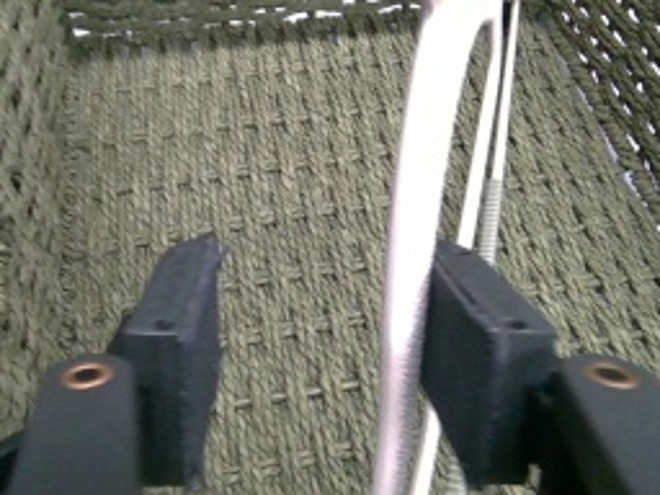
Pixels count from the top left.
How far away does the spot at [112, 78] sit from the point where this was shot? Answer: Approximately 26.1 cm.
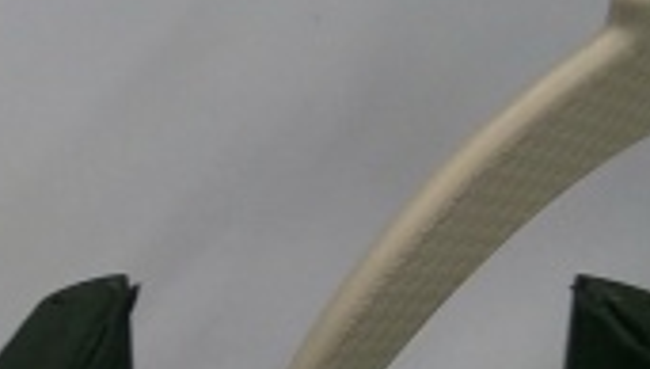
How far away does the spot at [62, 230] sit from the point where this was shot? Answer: Approximately 27.9 cm.
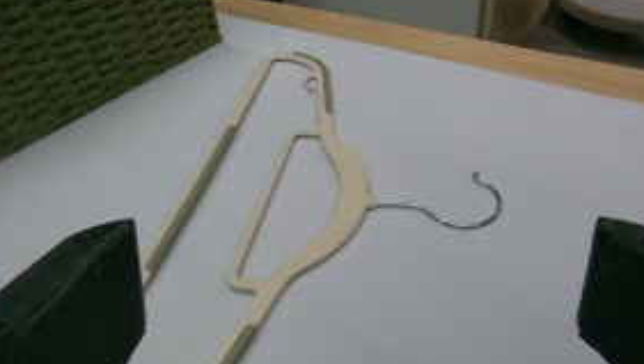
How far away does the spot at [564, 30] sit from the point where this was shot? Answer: Approximately 184.3 cm.
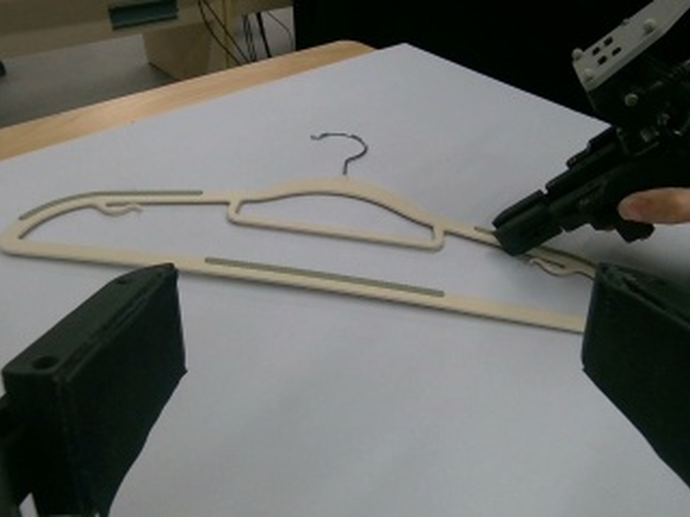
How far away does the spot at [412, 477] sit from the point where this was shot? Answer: Approximately 21.1 cm.
